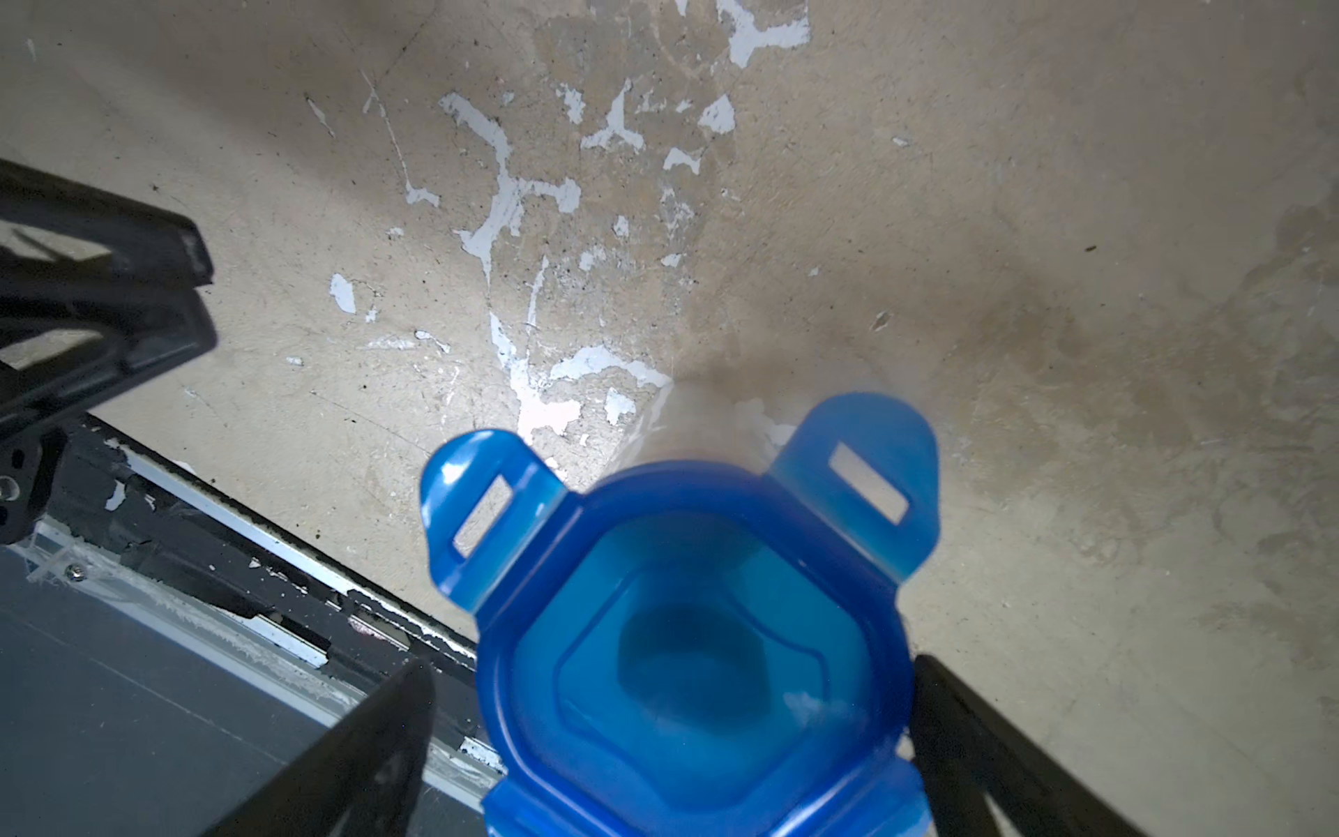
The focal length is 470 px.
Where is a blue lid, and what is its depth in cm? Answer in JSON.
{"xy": [694, 660], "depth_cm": 9.2}
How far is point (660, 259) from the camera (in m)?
0.22
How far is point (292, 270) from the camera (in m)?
0.23
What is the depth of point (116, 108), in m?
0.21
